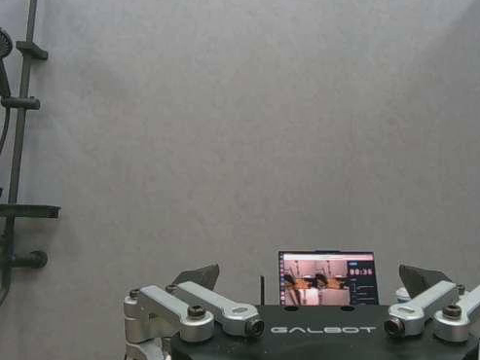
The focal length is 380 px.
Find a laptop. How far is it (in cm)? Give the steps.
Position in the image: (329, 276)
Opposite edges: (278, 278), (376, 278)
Apparent size = 376 − 278 = 98 px
Real size ≈ 34.4 cm
Depth = focal length × real size / apparent size = 380 × 34.4 / 98 = 133.4 cm
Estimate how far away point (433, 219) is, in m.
1.572
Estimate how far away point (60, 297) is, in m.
1.295
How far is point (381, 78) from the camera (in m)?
1.589
